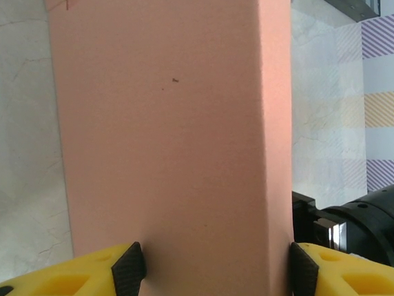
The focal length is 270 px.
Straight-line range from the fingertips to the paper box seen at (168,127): 5 cm.
